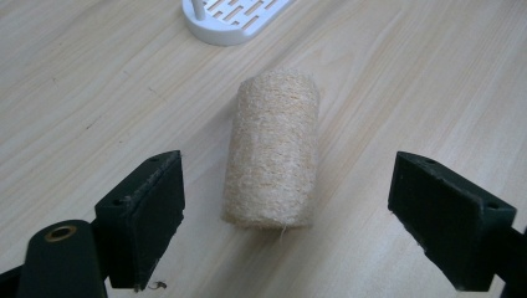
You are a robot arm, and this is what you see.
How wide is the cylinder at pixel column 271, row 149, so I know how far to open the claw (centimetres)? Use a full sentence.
A grasp on the cylinder at pixel column 271, row 149 requires a jaw opening of about 4.4 cm.

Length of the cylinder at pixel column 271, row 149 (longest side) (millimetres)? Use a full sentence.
At its longest, the cylinder at pixel column 271, row 149 measures roughly 79 mm.

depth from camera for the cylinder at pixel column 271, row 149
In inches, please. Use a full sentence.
In camera coordinates, the cylinder at pixel column 271, row 149 has a depth of 5.0 in.

